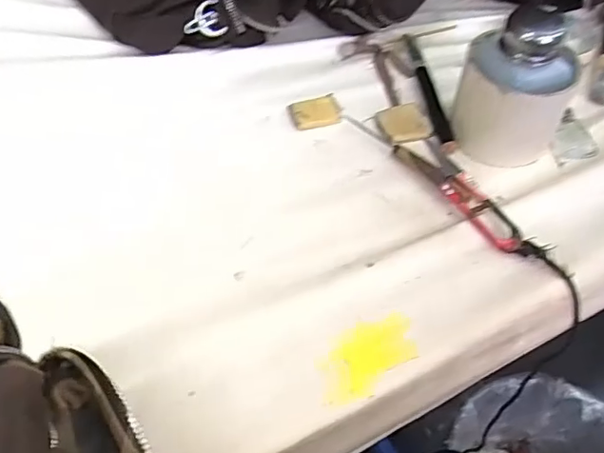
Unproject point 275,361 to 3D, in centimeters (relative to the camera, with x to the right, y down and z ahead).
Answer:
(-1.6, 7.9, 33.5)

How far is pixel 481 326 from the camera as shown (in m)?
0.350

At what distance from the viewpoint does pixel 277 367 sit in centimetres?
33.2

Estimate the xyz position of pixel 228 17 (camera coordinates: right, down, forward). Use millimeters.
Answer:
(-61, -174, 472)

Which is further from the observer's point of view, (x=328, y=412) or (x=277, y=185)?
(x=277, y=185)

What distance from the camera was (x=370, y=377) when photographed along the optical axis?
0.333 meters

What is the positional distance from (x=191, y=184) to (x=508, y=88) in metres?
0.237

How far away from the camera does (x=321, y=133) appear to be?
450 millimetres

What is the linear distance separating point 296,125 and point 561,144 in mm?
204

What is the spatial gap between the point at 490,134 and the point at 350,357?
0.191 m

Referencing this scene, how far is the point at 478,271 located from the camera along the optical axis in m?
0.373

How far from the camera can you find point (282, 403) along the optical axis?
32.2 cm

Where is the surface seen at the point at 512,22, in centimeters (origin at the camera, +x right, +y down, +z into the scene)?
(14.0, -13.6, 37.8)

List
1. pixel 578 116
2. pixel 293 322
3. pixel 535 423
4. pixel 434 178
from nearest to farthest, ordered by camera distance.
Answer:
1. pixel 293 322
2. pixel 434 178
3. pixel 578 116
4. pixel 535 423

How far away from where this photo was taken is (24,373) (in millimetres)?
209

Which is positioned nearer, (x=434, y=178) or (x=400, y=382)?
(x=400, y=382)

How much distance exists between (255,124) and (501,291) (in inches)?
9.20

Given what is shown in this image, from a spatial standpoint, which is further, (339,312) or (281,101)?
(281,101)

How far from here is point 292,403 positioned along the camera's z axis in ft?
1.057

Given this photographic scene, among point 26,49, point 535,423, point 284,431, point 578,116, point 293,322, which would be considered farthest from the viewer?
point 535,423

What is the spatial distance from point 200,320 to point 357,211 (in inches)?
5.28

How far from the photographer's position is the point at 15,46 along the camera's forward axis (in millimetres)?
535

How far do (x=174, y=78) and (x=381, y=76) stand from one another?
0.608ft
